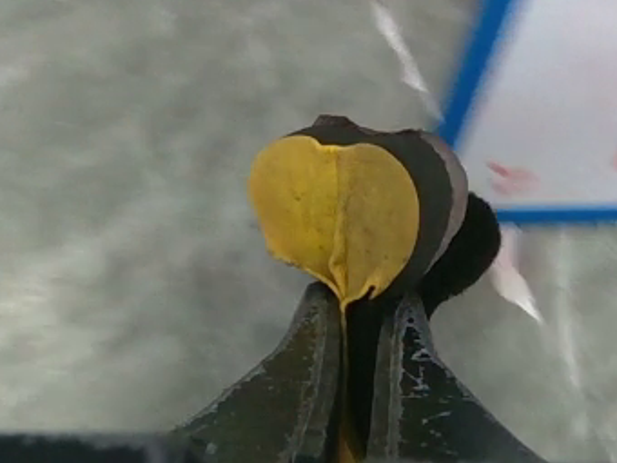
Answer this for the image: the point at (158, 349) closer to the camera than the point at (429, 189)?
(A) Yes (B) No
B
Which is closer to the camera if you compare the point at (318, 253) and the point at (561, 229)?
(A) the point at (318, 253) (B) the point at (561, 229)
A
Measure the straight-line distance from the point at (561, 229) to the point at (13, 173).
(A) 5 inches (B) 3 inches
A
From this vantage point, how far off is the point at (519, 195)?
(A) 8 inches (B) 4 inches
A
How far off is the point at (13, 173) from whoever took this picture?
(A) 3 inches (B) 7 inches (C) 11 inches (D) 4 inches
B
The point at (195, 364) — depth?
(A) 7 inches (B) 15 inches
A
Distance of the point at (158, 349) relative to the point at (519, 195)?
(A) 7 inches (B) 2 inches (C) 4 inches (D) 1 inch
C
